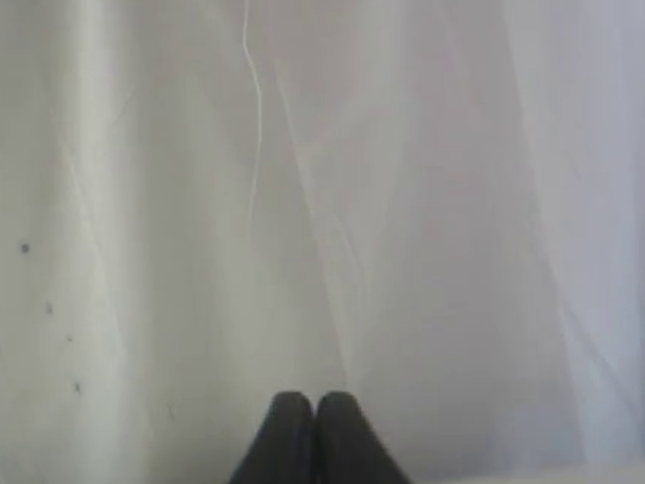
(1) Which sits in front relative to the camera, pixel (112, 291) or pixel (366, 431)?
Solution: Pixel (366, 431)
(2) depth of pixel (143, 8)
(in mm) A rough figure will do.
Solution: 741 millimeters
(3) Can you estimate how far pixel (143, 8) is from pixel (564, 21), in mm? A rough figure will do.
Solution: 415 millimeters
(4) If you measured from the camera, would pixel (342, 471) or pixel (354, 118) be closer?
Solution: Pixel (342, 471)
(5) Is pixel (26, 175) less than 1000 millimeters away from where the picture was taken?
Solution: Yes
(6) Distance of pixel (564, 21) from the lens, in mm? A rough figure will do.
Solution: 726 millimeters
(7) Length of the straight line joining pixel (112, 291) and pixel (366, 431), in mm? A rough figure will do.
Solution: 765 millimeters
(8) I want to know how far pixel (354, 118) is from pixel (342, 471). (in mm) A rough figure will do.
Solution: 690 millimeters
